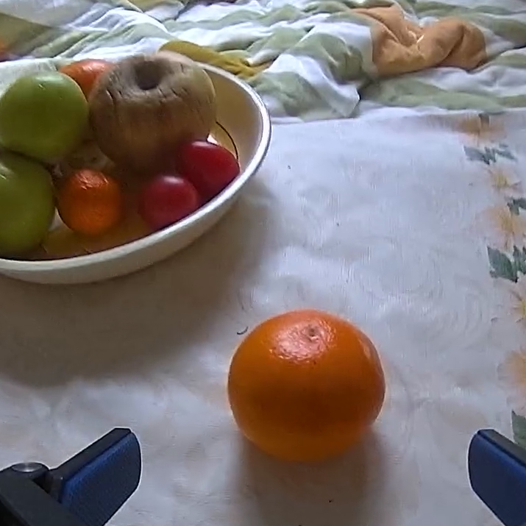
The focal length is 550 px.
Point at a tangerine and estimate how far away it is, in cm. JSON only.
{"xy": [304, 375], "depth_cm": 18.2}
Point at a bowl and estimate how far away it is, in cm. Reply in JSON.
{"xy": [243, 120], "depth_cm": 30.7}
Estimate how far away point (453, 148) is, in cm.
33.2
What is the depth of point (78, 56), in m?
0.74
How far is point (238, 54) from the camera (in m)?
0.79
